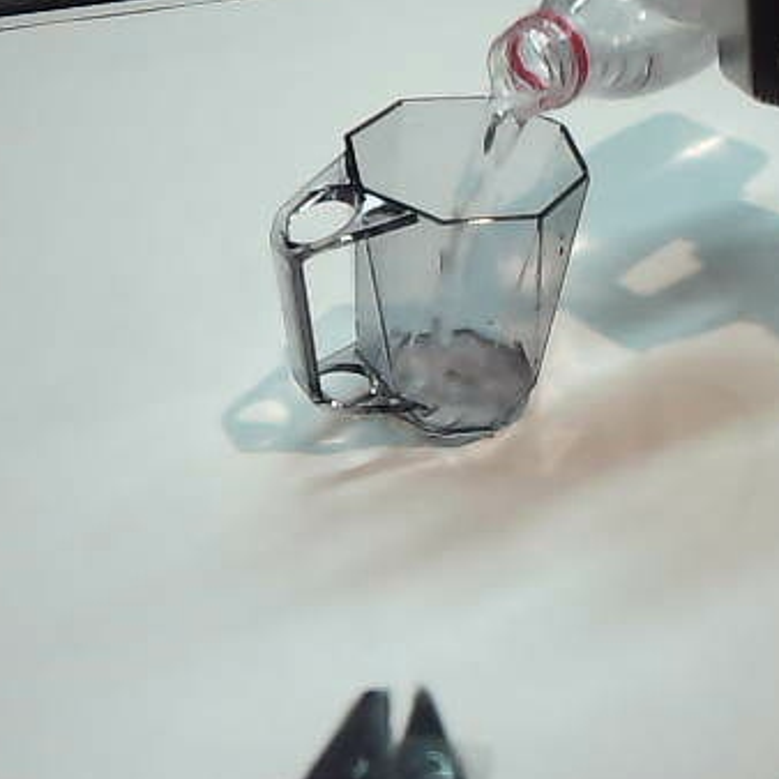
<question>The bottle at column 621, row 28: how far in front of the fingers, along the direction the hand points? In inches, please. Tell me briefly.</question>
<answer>12 in from the fingertips.</answer>
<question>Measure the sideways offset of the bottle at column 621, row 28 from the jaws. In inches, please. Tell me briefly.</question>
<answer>From here, 2 in right.</answer>
